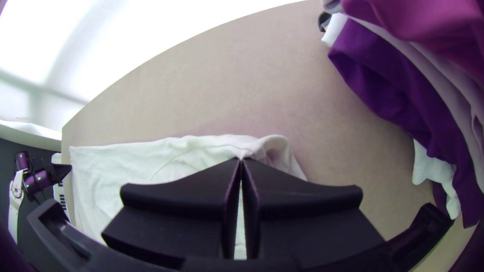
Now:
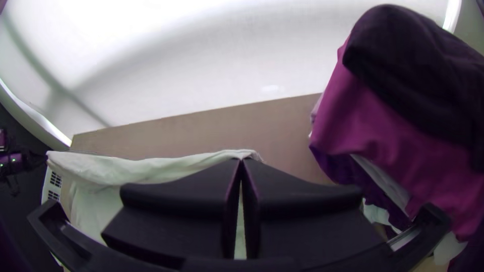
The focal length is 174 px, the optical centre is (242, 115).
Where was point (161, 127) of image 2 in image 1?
[127, 84]
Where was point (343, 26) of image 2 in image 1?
out of view
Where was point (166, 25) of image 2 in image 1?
out of view
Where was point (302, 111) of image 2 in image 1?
[302, 19]
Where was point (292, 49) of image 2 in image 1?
out of view
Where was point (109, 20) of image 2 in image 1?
out of view
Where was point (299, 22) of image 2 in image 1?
out of view
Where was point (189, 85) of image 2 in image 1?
[152, 26]
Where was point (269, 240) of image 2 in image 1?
on the gripper
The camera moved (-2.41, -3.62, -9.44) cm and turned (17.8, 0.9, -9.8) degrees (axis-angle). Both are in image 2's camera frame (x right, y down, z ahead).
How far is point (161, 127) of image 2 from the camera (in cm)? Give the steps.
In image 1: (127, 84)
Lens distortion: too large to triangulate
Depth: about 36.1 cm
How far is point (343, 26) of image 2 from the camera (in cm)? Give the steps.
In image 1: out of view, so can't triangulate
Depth: about 26.9 cm
